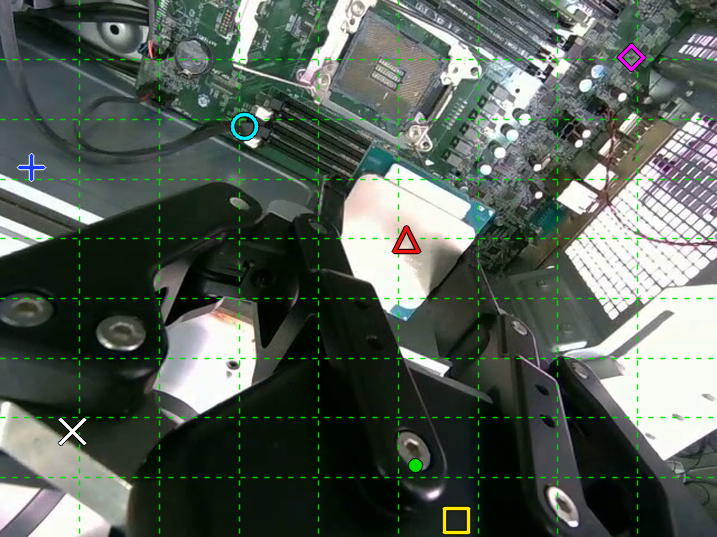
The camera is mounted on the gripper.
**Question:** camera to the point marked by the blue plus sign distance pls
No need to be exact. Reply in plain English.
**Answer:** I'd estimate 198 millimetres.

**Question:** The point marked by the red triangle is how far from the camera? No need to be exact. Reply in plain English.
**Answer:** 149 millimetres or so.

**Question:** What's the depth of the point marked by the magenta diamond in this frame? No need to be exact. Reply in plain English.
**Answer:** 276 millimetres from the camera.

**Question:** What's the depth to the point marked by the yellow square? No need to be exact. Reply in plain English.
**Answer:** I'd say 65 millimetres.

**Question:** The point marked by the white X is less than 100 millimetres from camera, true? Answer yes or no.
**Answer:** yes

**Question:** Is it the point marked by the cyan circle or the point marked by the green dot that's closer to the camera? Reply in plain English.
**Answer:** The point marked by the green dot is closest.

